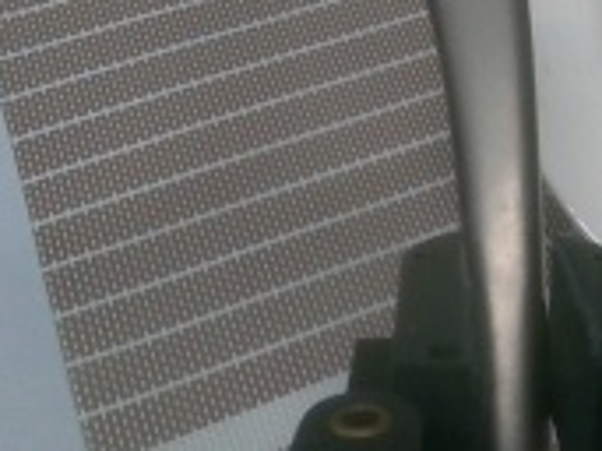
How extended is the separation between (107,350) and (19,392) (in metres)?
0.021

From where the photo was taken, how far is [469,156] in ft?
0.306

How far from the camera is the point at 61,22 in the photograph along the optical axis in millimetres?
225

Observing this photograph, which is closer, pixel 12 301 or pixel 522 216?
pixel 522 216

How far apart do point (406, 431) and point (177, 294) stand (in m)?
0.130

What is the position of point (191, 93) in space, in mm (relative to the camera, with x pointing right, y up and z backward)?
(-28, 35, -214)

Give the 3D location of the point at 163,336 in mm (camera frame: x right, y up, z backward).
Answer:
(-31, -26, -188)

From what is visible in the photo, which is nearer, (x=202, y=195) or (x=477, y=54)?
(x=477, y=54)

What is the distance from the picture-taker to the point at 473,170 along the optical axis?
0.304 feet

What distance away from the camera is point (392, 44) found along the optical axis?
21.3 cm

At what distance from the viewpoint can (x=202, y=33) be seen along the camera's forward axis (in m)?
0.220

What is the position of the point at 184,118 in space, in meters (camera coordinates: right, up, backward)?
(-0.029, 0.028, -0.211)

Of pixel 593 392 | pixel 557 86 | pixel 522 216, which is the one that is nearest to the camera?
pixel 593 392

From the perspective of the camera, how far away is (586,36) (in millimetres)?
178

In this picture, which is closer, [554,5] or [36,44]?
[554,5]

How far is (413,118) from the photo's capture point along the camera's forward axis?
0.204m

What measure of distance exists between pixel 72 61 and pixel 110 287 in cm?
6.6

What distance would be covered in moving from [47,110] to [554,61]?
0.131m

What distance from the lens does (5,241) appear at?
201 mm

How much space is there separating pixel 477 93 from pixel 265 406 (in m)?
0.107

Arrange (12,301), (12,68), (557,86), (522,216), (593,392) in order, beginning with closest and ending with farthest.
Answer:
(593,392) → (522,216) → (557,86) → (12,301) → (12,68)

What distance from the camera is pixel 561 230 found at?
0.188m

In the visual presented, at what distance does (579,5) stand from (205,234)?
0.108 m
